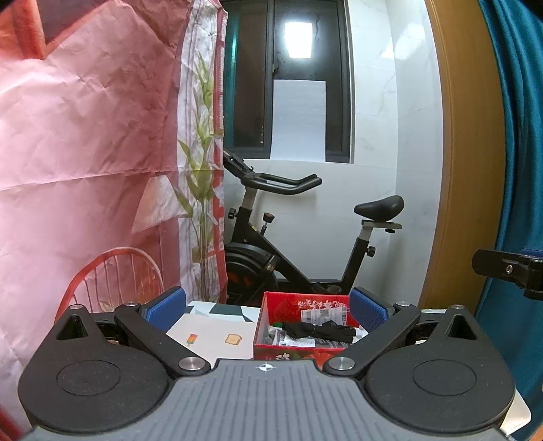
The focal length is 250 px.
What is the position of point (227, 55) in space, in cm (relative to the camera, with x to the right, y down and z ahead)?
(-27.4, -122.5, 147.2)

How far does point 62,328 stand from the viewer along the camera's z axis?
6.6 centimetres

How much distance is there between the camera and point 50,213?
10.57 inches

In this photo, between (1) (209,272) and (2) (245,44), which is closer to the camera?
(1) (209,272)

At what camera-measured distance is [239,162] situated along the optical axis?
48.33 inches

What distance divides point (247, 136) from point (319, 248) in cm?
83.8

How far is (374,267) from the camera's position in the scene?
57.62 inches

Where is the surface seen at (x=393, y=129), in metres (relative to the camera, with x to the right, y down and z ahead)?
(0.737, -0.576, 1.254)

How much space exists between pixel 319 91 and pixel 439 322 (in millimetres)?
1631

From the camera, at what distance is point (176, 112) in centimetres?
63.0

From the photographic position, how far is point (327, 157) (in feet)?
4.829

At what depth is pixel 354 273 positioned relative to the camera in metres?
1.192

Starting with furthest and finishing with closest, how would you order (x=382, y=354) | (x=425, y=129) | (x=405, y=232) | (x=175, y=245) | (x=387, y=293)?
(x=387, y=293) → (x=405, y=232) → (x=425, y=129) → (x=175, y=245) → (x=382, y=354)

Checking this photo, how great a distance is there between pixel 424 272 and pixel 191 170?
3.258ft

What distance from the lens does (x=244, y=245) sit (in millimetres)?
1234

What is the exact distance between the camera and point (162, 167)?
0.595 metres

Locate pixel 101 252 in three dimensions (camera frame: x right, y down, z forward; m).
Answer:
(-0.304, 0.044, 0.395)

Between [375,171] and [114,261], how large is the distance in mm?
1352

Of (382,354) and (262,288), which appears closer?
(382,354)

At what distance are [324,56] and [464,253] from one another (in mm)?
1407

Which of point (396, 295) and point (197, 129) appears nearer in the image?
point (197, 129)

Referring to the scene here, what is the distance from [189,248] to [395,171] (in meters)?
1.187

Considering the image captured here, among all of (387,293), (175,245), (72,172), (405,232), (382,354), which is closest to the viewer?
(382,354)
